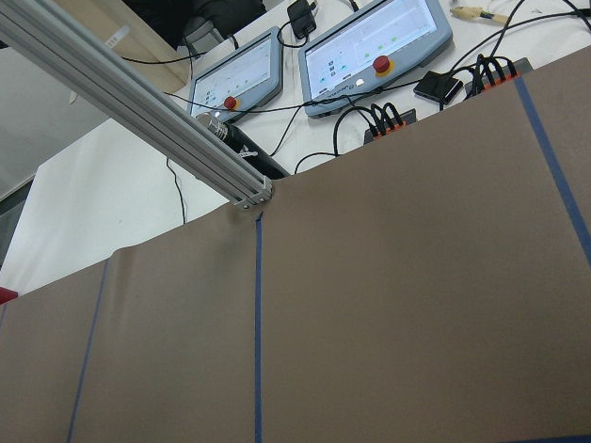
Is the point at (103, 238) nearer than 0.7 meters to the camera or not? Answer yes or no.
no
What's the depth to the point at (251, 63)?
about 1.057 meters
